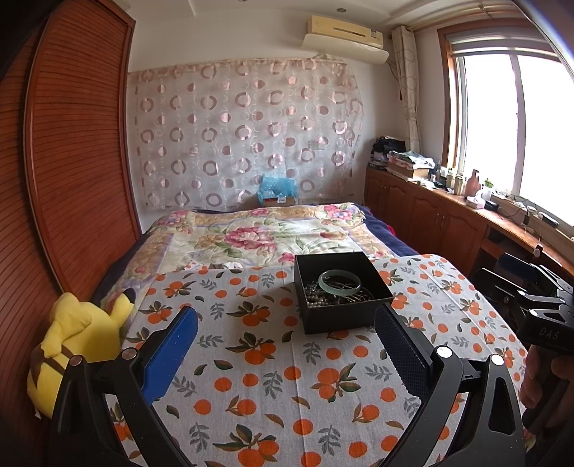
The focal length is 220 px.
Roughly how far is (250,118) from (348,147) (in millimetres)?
1003

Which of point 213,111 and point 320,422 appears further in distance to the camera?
point 213,111

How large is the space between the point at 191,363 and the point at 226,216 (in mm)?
1248

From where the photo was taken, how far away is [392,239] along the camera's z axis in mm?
1179

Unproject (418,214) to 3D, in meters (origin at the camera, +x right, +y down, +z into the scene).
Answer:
(1.049, -0.240, 1.526)

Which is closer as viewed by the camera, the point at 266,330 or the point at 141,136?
the point at 266,330

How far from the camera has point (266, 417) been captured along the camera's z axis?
18.8 cm

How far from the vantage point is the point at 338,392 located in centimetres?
21.5

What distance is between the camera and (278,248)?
106.7cm

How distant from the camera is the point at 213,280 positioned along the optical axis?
39.7 cm

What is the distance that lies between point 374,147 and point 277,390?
2389 millimetres

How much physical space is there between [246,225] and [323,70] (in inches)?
66.97

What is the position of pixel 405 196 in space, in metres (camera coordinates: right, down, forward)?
(1.011, -0.408, 1.655)

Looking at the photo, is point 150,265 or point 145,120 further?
point 145,120

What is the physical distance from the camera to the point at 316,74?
164.5 cm

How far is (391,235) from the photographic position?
4.004ft

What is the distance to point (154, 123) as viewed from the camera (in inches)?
61.89

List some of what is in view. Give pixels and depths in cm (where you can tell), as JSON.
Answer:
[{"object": "bangle", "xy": [339, 282]}, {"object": "cloth", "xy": [287, 377], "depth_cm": 23.6}]
